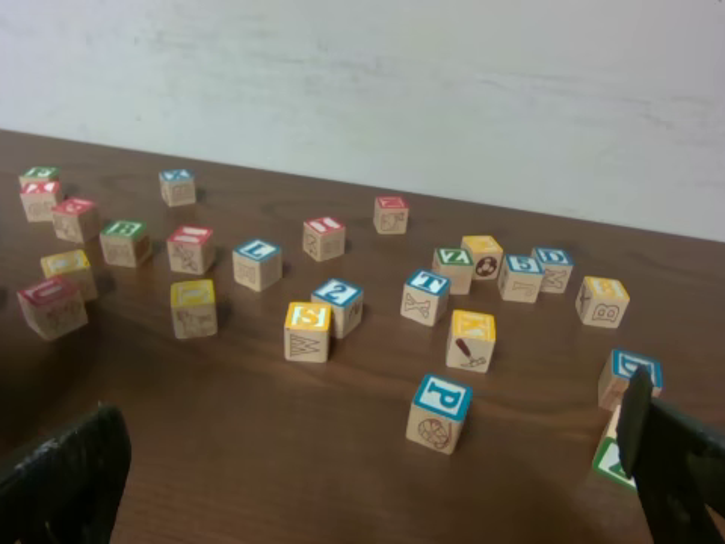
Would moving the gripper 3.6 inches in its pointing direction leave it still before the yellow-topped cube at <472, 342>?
Yes.
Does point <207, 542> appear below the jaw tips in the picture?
Yes.
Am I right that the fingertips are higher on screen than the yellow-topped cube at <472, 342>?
No.
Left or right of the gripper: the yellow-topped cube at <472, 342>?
right
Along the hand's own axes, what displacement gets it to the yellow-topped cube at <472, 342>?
2.7 inches to the right, 4.6 inches down, 8.6 inches forward.
